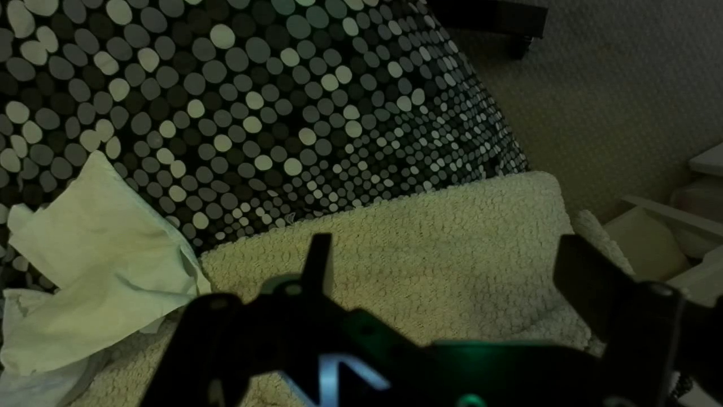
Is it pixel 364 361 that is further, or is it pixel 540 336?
pixel 540 336

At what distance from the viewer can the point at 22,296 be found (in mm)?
616

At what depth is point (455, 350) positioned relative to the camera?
9.6cm

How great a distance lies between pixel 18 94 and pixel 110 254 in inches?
9.67

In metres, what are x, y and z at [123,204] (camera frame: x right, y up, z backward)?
(-0.324, 0.002, -0.557)

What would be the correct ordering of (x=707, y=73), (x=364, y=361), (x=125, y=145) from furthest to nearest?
(x=707, y=73) → (x=125, y=145) → (x=364, y=361)

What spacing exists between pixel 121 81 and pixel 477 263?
508 mm

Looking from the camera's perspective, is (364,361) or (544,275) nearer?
(364,361)

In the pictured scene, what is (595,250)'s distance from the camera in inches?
5.57

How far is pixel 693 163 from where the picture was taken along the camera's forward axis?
3.663 feet

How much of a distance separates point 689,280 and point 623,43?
652mm

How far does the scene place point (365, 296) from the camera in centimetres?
51.0

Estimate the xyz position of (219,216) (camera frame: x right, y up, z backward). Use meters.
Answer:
(-0.190, -0.014, -0.541)

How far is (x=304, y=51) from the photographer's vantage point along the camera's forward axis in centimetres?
51.1

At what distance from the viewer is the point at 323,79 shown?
20.42 inches

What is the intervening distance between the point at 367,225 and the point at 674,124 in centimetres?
105.5

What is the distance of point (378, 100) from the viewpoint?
21.28 inches

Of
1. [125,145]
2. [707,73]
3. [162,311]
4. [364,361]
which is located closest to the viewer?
[364,361]

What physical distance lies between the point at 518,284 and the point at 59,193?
64.3cm

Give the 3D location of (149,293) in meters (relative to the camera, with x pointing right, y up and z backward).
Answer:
(-0.251, -0.102, -0.485)

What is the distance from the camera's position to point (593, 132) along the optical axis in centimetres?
114.1

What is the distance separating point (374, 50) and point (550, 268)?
373mm
